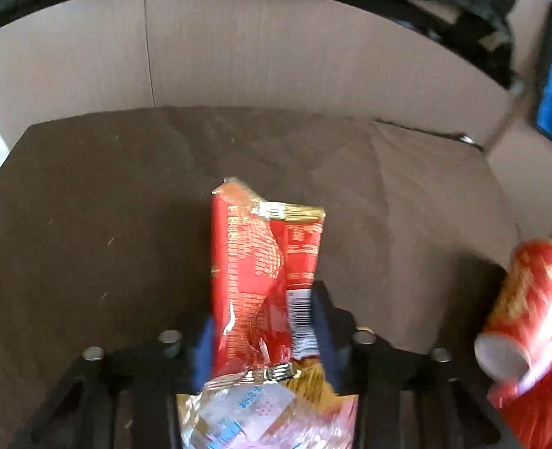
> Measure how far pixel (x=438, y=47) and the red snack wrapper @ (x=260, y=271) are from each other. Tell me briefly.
About 26.3 cm.
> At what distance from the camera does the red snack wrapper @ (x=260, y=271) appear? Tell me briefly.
Depth: 11.0 cm.
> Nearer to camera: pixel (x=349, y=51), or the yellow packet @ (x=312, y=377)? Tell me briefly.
Closer: the yellow packet @ (x=312, y=377)
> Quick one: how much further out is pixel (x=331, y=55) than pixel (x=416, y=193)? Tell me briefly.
2.9 cm farther.
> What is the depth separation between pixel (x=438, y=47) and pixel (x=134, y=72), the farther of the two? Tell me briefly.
It's 7.2 cm farther away.
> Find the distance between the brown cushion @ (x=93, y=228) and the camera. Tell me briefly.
I'd say 12.9 cm.
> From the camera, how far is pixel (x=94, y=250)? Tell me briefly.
Around 12.3 cm.
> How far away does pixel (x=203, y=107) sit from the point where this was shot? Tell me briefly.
Its depth is about 19.6 cm.
